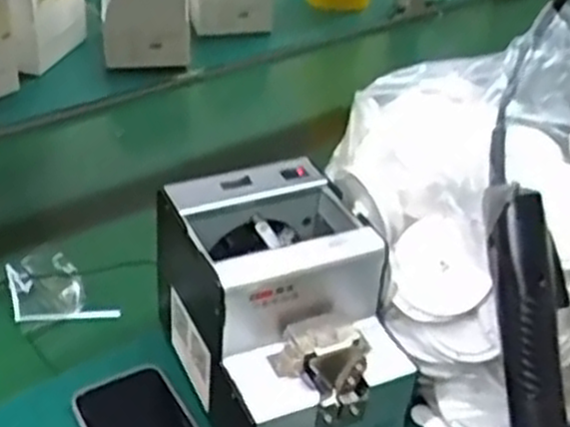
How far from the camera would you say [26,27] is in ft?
3.23

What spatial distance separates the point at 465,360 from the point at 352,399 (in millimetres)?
91

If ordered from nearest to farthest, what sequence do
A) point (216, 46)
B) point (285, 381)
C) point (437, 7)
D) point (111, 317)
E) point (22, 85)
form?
1. point (285, 381)
2. point (111, 317)
3. point (22, 85)
4. point (216, 46)
5. point (437, 7)

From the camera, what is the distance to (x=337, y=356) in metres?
0.53

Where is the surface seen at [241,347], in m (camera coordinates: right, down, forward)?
(-0.030, 0.090, 0.538)

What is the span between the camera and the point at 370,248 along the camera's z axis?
556 millimetres

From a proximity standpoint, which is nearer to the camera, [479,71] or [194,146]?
[479,71]

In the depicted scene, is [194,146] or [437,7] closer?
[194,146]

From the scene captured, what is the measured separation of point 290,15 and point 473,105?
768 mm

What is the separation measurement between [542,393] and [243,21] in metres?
0.81

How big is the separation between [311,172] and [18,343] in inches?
11.21

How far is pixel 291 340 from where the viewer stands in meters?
0.54

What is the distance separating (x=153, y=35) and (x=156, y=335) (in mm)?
527

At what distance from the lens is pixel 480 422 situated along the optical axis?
59.7cm

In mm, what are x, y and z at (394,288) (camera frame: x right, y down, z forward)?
(77, 53, 572)

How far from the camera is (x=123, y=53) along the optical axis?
106.4 centimetres

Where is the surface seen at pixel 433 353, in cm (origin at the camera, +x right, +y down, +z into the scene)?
(10.6, 10.0, 58.2)

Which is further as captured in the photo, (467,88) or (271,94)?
(271,94)

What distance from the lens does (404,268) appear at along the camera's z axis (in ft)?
1.90

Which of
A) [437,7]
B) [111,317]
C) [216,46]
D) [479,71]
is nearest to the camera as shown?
[479,71]

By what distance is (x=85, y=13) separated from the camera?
3.693 ft

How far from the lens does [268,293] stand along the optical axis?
0.53 meters

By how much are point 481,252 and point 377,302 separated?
84 millimetres
